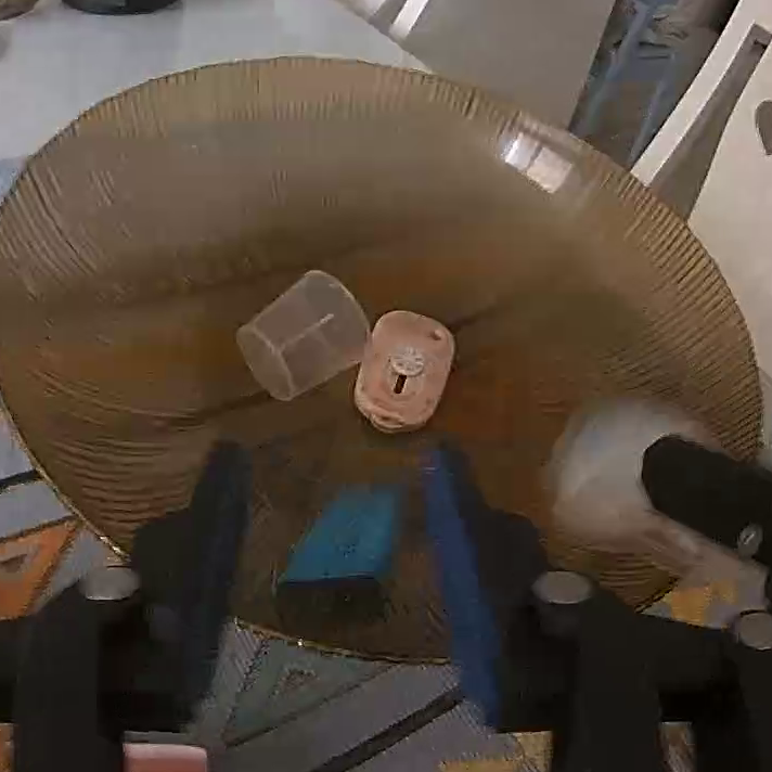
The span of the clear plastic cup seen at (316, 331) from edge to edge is 0.05 m.
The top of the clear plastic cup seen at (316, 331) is 0.04 m above the table.
